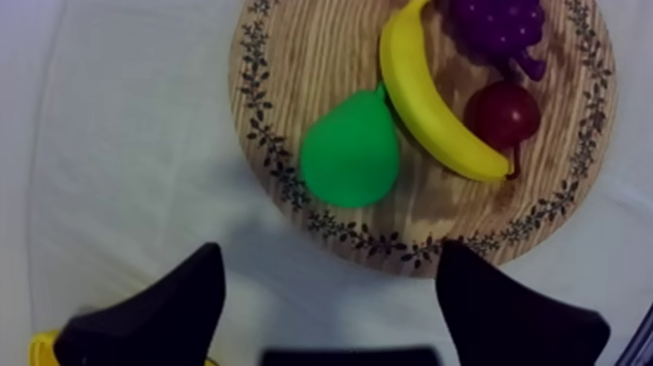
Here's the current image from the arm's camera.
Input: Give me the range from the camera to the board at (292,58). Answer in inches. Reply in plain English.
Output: The depth of the board at (292,58) is 11.3in.
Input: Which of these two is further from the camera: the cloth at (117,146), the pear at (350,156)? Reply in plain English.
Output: Between the cloth at (117,146) and the pear at (350,156), the more distant from the lens is the cloth.
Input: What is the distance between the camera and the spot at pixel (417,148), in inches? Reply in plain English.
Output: Seen from the camera, the spot at pixel (417,148) lies at a depth of 11.5in.
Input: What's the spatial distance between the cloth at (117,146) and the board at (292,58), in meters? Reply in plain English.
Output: The distance from the cloth at (117,146) to the board at (292,58) is 0.199m.
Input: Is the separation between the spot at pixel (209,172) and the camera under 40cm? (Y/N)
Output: Y
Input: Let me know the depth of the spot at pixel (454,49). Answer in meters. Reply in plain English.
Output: The range from the camera to the spot at pixel (454,49) is 0.271m.
